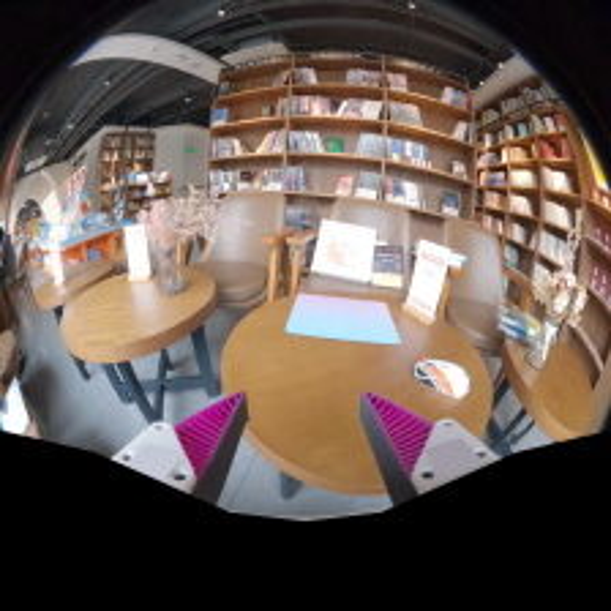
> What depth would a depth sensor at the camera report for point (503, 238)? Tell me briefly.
About 2.170 m.
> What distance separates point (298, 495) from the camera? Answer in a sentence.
The camera is 0.589 m from point (298, 495).
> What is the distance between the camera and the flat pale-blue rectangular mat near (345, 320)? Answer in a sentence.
I'd say 0.588 m.
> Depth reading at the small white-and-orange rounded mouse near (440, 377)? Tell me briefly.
Roughly 0.374 m from the viewpoint.
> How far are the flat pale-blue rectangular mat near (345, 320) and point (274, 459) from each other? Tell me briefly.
About 0.383 m apart.
